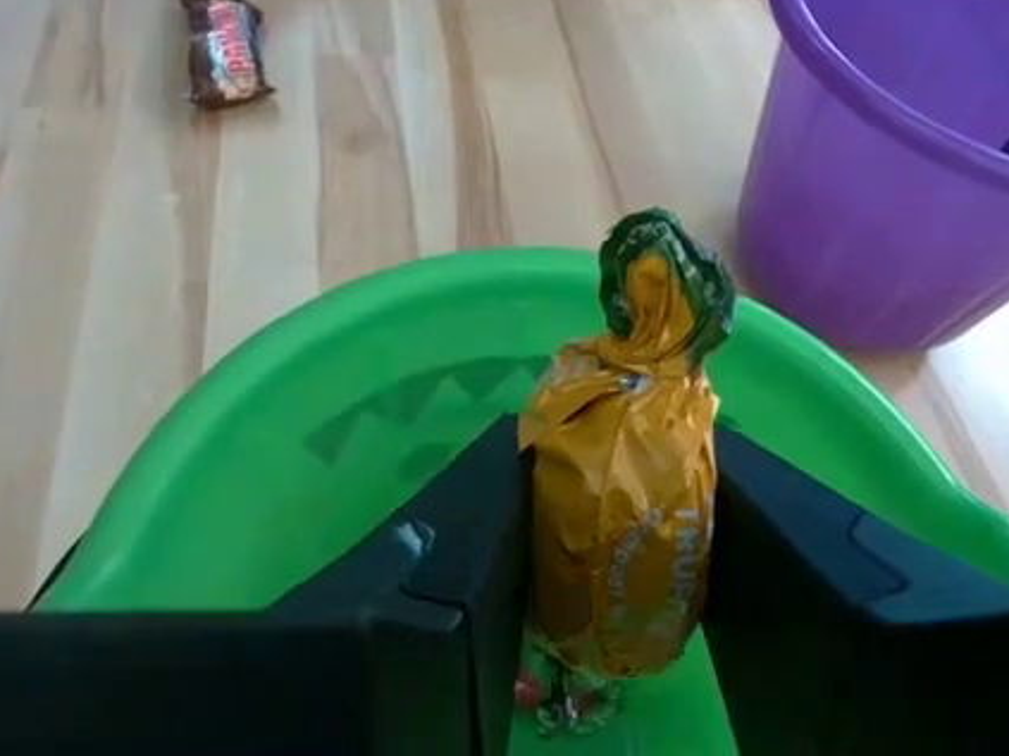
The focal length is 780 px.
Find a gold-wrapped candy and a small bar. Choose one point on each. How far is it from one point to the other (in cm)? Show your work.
Gold-wrapped candy: at (616, 482), depth: about 8.0 cm
Small bar: at (225, 44), depth: about 37.8 cm
Difference in the image plane: about 22.4 cm
Depth difference = 37.8 - 8.0 = 29.8 cm
Distance = sqrt(difference in the image plane^2 + depth difference^2) = sqrt(22.4^2 + 29.8^2) = 37.3 cm
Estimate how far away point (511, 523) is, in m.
0.08
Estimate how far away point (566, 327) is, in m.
0.18
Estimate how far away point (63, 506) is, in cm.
25.6
